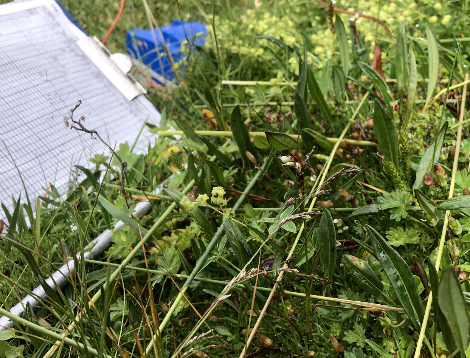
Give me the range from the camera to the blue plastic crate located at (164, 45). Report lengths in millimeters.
About 745 mm.

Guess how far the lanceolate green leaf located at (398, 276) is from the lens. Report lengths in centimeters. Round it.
About 36 cm.

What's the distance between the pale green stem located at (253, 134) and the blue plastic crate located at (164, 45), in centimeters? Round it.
About 31 cm.

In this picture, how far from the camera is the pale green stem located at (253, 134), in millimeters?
About 493 mm.

